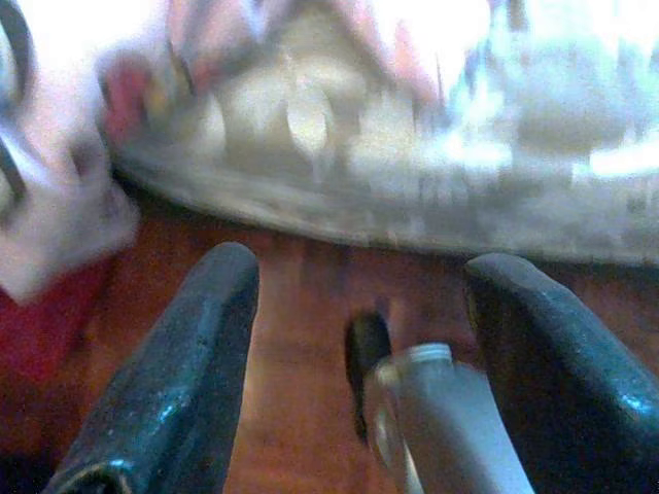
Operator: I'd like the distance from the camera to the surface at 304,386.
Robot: That's 630 millimeters.
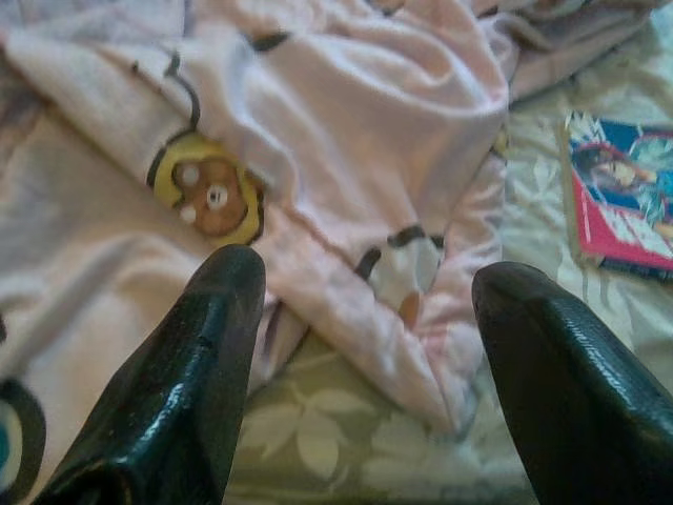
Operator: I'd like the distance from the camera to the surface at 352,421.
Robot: That's 263 millimeters.
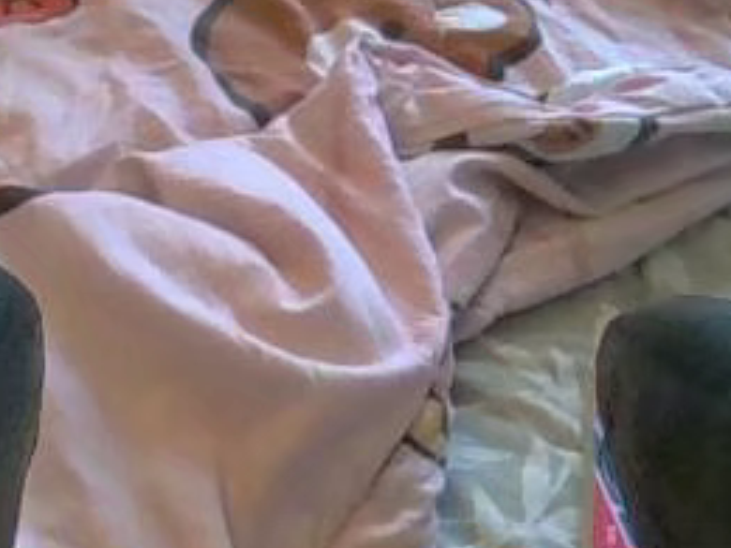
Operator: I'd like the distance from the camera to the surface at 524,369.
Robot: That's 503 millimeters.
